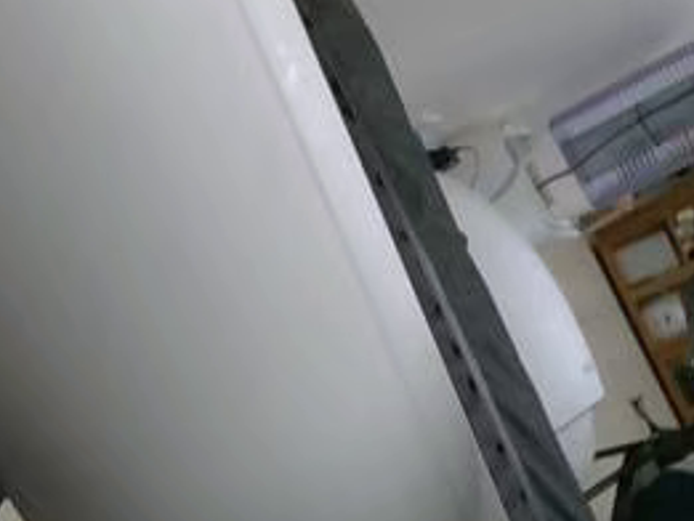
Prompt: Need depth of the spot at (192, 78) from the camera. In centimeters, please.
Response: Around 6.4cm.

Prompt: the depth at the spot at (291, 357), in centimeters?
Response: Somewhere near 7.0cm.

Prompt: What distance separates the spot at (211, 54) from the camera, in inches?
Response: Depth: 2.5in.

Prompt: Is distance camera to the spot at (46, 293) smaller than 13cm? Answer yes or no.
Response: Yes

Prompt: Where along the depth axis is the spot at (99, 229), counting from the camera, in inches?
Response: Depth: 2.5in.

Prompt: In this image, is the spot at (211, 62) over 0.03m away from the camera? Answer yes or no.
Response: Yes

